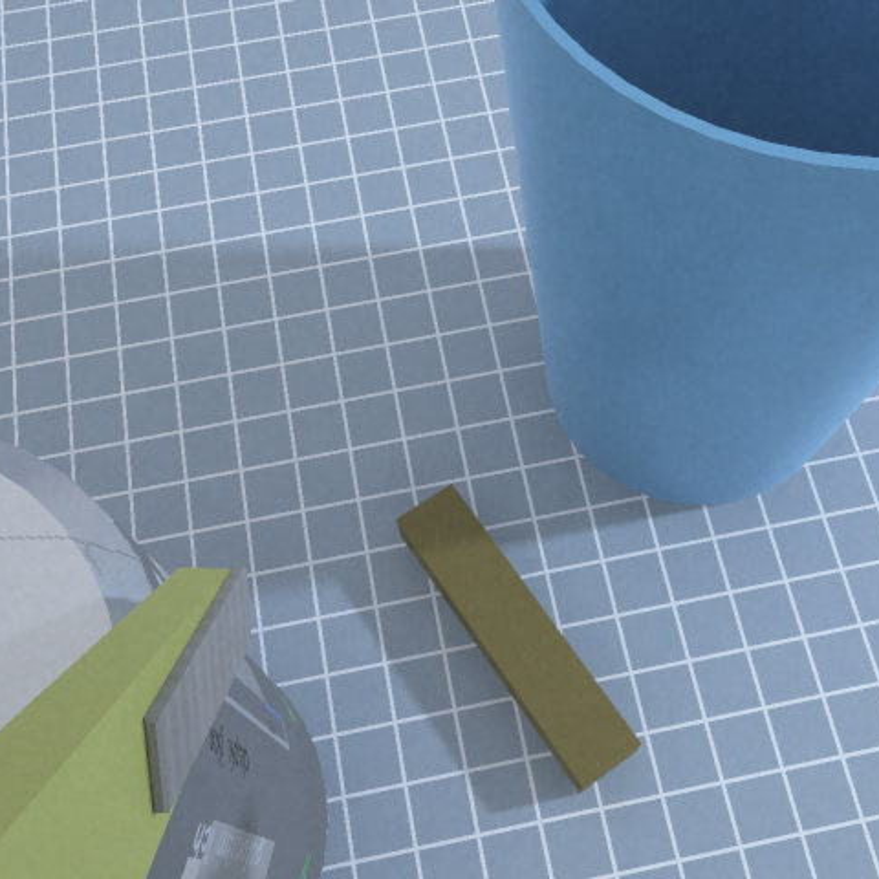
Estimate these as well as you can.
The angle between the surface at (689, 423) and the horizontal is 85°.
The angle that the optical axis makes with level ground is 66°.
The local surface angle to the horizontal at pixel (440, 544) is 0°.
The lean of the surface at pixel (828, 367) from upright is 5°.
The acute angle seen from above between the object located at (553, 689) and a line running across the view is 56°.
